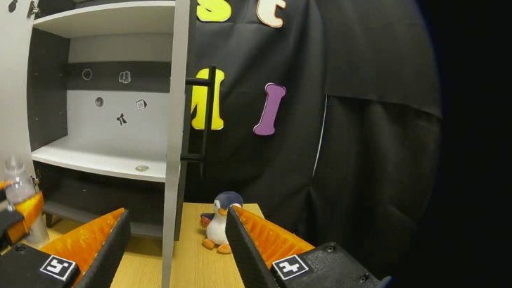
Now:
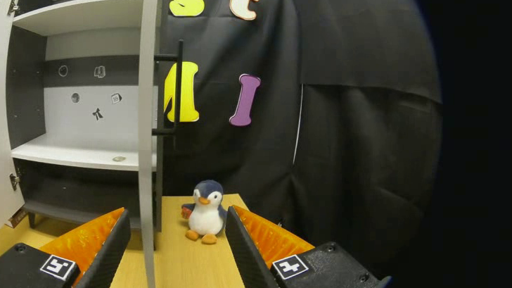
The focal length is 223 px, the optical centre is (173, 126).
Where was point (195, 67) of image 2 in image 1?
[221, 75]
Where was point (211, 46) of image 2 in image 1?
[238, 53]
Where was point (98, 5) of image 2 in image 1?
[124, 11]
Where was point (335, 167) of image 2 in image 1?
[353, 180]
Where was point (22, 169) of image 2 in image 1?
[42, 170]
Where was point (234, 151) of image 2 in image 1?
[256, 160]
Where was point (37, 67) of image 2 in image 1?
[60, 69]
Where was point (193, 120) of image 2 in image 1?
[217, 128]
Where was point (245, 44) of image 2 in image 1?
[271, 52]
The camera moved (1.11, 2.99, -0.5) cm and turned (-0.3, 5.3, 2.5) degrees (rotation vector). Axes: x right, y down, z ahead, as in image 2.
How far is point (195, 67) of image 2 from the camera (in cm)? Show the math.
In image 1: (221, 75)
Lens distortion: too large to triangulate
Depth by eye ~ 99.7 cm
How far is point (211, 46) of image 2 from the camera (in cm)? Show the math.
In image 1: (238, 53)
Lens distortion: too large to triangulate
Depth by eye ~ 98.0 cm
